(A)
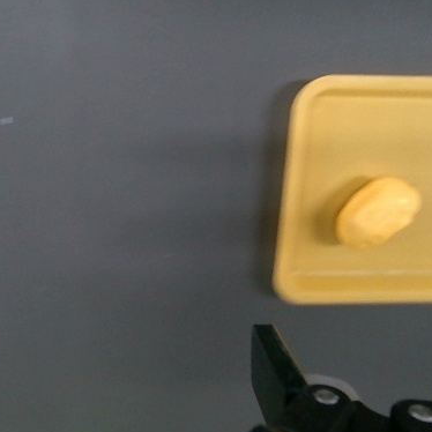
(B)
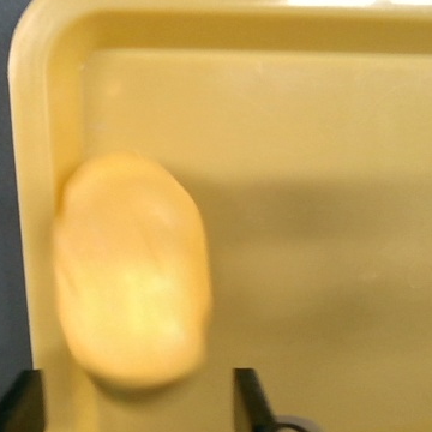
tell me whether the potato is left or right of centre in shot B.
Left
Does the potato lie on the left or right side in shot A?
Right
